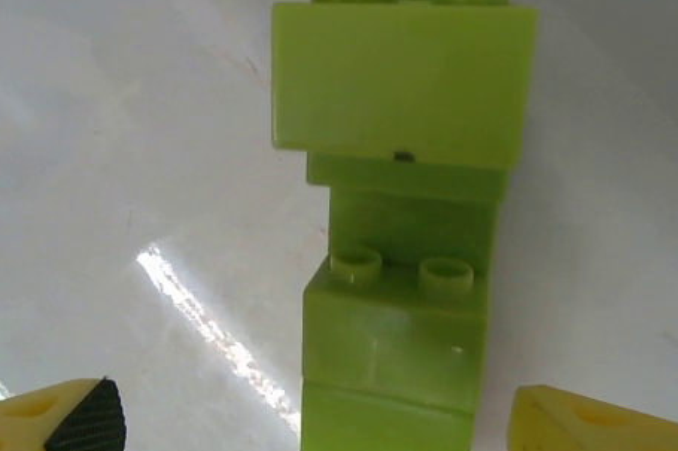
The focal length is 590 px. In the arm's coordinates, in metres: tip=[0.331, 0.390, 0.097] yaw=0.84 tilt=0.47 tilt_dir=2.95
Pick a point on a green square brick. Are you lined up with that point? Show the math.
Green square brick: at (386, 438)
Going straight down, the gripper lands at: (329, 383)
Gap right in the picture ≈ 0.009 m
Gap up in the picture ≈ -0.010 m
Picture right, in the arm's axes = (cos(yaw), sin(yaw)) = (cos(0.84), sin(0.84)) = (0.667, 0.745)
Picture up, in the arm's axes = (-sin(yaw), cos(yaw)) = (-0.745, 0.667)
Move = gap right * picture right + gap up * picture up = 0.009 * (0.667, 0.745) + (-0.010) * (-0.745, 0.667) = (0.013, 0.000) m
New position = tip + move = (0.331, 0.390) + (0.013, 0.000) = (0.344, 0.390) m
Distance to move = sqrt(0.013^2 + 0.000^2) = 0.013 m
Lined up (within 0.02 m)? 0.013 < 0.02, so yes
